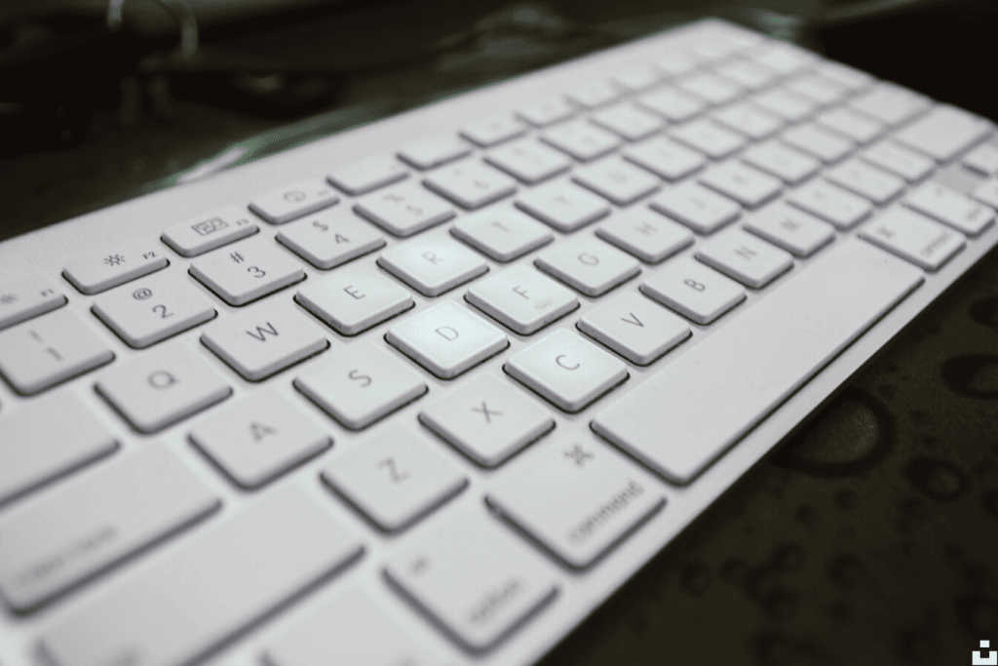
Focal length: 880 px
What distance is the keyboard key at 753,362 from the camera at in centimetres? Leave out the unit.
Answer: 18.5
